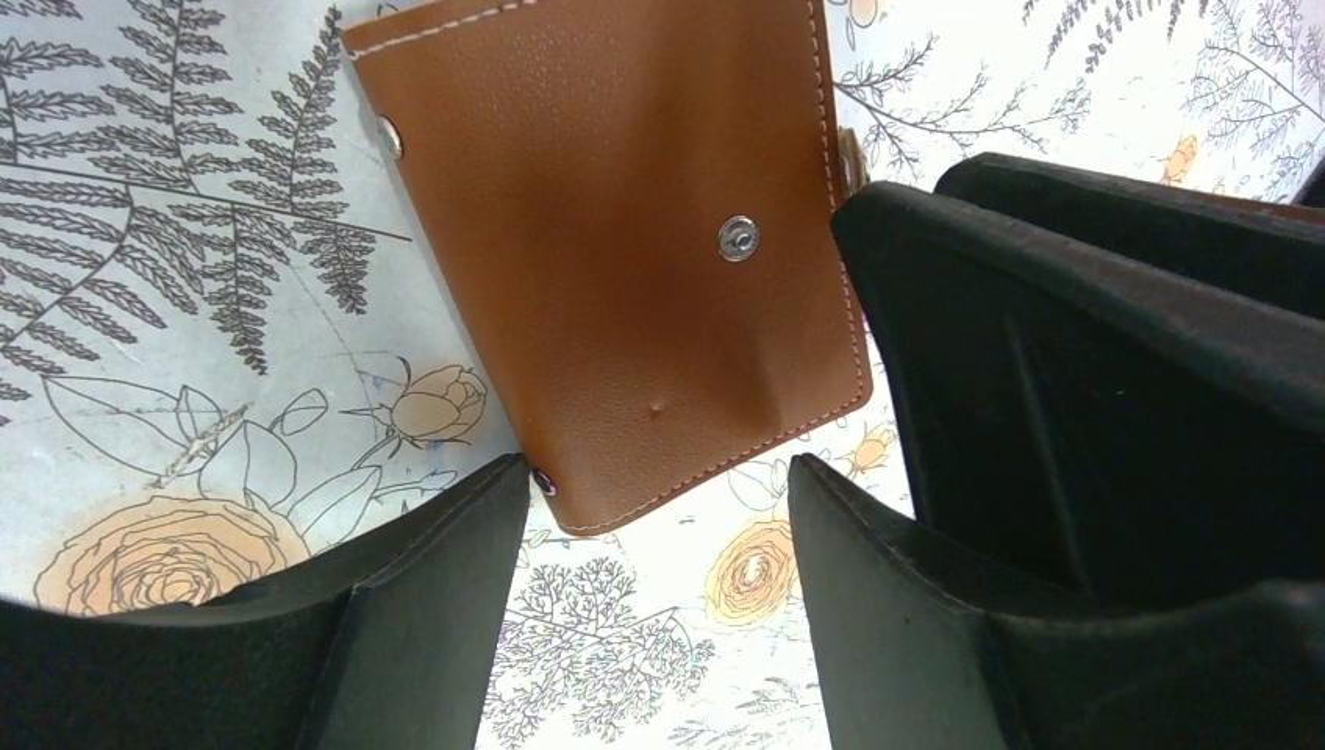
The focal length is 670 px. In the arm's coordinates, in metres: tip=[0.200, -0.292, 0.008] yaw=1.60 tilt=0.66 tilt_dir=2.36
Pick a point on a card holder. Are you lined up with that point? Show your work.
Card holder: pixel (610, 128)
Spot straight below the gripper: (656, 466)
Offset right in the image ≈ -0.008 m
Offset up in the image ≈ 0.071 m
Image right, in the arm's axes = (cos(yaw), sin(yaw)) = (cos(1.60), sin(1.60)) = (-0.029, 1.000)
Image up, in the arm's axes = (-sin(yaw), cos(yaw)) = (-1.000, -0.029)
Move = offset right * image right + offset up * image up = -0.008 * (-0.029, 1.000) + 0.071 * (-1.000, -0.029) = (-0.071, -0.010) m
Target = tip + move = (0.200, -0.292) + (-0.071, -0.010) = (0.129, -0.302) m
Length of the move = sqrt((-0.071)^2 + (-0.010)^2) = 0.072 m
Lined up (within 0.02 m)? 0.072 >= 0.02, so no
